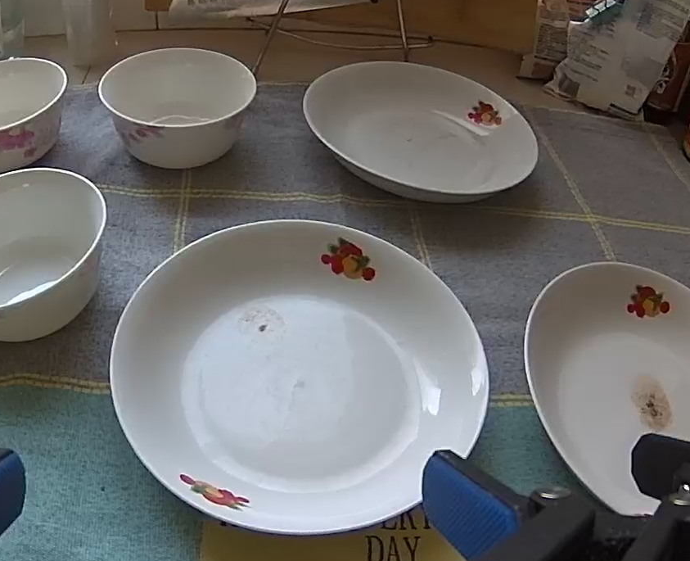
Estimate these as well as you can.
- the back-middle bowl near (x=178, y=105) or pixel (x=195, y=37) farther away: pixel (x=195, y=37)
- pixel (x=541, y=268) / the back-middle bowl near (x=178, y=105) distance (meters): 0.298
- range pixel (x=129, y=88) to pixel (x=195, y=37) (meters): 0.196
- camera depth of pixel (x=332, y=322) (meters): 0.343
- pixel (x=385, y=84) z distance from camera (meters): 0.511
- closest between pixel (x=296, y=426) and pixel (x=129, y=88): pixel (x=296, y=426)
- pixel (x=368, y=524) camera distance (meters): 0.235
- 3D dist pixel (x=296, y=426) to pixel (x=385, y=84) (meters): 0.330
